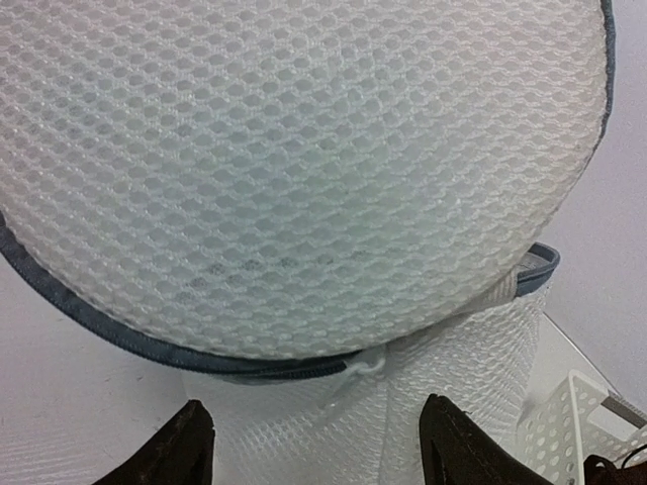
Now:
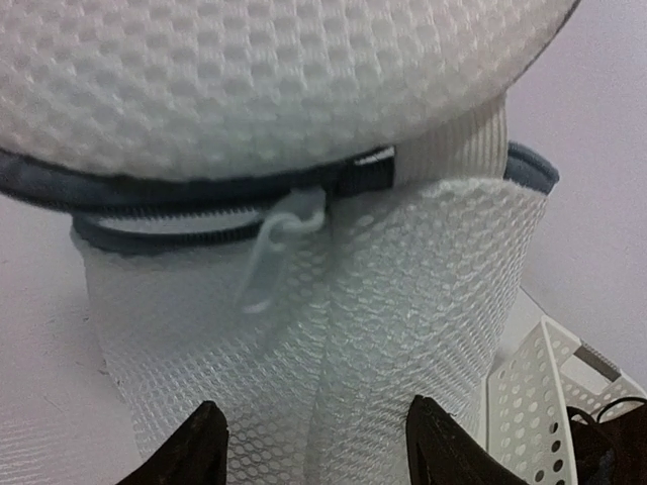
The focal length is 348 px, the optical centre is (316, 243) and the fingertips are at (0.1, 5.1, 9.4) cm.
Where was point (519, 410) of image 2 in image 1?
[541, 448]
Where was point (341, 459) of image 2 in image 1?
out of view
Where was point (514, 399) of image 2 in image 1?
[537, 438]
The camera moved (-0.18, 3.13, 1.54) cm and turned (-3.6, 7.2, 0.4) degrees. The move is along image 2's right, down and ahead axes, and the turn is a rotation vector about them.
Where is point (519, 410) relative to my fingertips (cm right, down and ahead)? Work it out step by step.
In image 1: (541, 448)
Lens distortion: too large to triangulate
Depth ≈ 21.4 cm
Right of the camera ≈ 15.5 cm
Down from the camera ≈ 12.8 cm
Offset = (right, down, depth) - fingertips = (15.5, 12.8, 21.4) - (0.1, 5.1, 9.4) = (15.4, 7.7, 12.0) cm
Between the fingers? no
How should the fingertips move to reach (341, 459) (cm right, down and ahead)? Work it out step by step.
In image 1: out of view, so can't triangulate
Depth ≈ 8.7 cm
Right of the camera ≈ 0.7 cm
Down from the camera ≈ 6.2 cm
Offset = (right, down, depth) - fingertips = (0.7, 6.2, 8.7) - (0.1, 5.1, 9.4) = (0.6, 1.1, -0.7) cm
Between the fingers? yes
